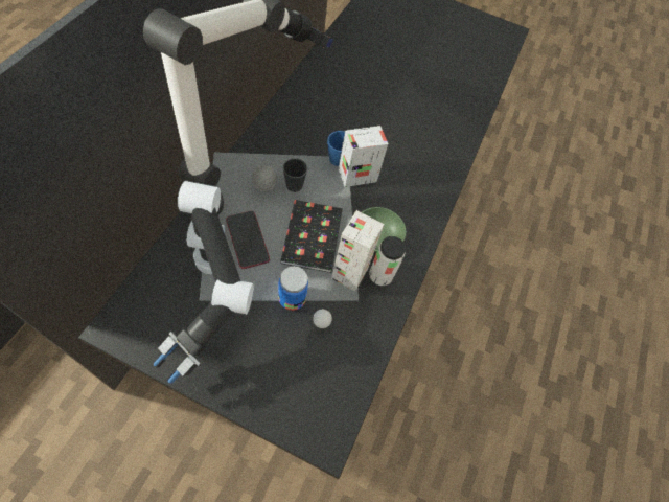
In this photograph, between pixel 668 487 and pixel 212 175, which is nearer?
pixel 212 175

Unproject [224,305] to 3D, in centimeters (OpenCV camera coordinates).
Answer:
(-21.8, 10.8, 93.4)

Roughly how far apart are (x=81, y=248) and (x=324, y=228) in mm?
645

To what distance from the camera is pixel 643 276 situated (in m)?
2.339

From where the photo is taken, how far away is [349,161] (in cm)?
124.7

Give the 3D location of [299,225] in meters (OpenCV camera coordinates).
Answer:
(-0.092, -0.067, 1.245)

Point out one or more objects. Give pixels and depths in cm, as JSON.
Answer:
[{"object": "phone", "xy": [248, 240], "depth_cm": 121.3}, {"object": "box", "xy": [362, 156], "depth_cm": 123.7}, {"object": "jar", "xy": [387, 260], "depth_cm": 108.6}]

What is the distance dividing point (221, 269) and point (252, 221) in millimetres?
325

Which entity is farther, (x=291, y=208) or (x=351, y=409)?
(x=291, y=208)

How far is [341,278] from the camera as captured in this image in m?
1.166

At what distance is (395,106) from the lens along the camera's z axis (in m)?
1.522

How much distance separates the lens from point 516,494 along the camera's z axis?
1.788 meters

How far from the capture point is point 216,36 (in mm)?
902

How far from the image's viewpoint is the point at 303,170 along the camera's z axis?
1.290 m

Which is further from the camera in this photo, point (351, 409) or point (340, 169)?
point (340, 169)

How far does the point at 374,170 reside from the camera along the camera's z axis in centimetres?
131.0

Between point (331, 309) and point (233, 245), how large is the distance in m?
0.299

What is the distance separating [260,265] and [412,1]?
4.149ft
